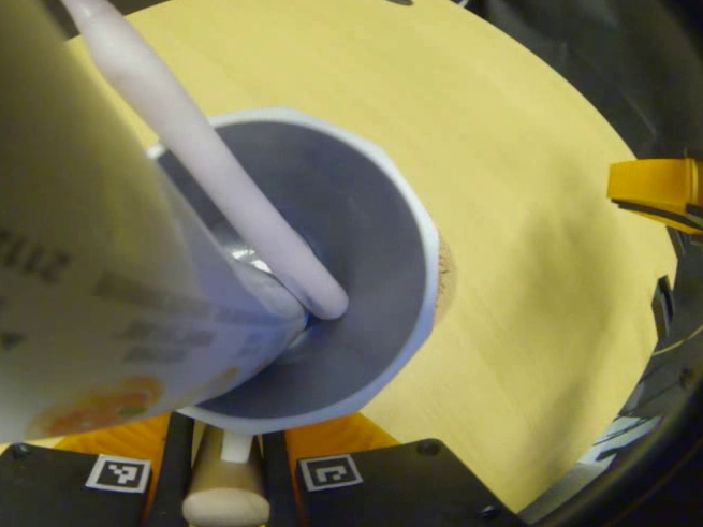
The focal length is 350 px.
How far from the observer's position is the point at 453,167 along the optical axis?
287 millimetres

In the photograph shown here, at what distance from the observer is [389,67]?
312mm

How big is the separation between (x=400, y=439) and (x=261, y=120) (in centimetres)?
23.2

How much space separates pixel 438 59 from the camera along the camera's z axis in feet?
1.127

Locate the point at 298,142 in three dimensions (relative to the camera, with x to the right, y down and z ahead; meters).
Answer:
(-0.013, -0.039, 0.090)

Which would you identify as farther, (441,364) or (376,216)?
(441,364)

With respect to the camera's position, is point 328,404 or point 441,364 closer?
point 328,404

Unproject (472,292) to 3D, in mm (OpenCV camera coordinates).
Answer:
(97, 27, 256)

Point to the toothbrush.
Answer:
[184, 122]

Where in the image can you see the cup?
(328, 273)

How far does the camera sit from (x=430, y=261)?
94mm

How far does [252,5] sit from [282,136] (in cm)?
39.8

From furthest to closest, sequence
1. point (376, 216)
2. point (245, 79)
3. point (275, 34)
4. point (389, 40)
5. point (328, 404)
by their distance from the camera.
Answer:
point (389, 40) → point (275, 34) → point (245, 79) → point (376, 216) → point (328, 404)

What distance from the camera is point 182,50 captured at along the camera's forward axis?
25.2cm

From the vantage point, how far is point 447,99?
31.7cm

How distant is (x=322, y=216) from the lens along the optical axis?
12.1 cm

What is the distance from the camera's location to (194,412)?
0.224 feet

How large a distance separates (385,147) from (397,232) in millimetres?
197

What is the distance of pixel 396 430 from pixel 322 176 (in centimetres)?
19.9
